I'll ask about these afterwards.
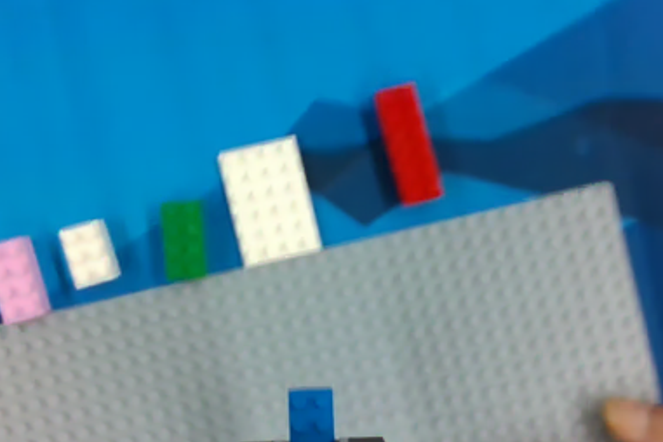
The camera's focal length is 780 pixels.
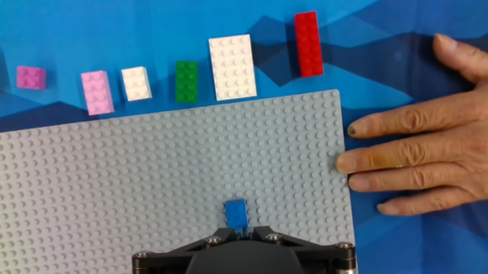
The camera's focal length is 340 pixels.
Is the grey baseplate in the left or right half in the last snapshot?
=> Left
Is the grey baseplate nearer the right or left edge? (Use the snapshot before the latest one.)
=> Right
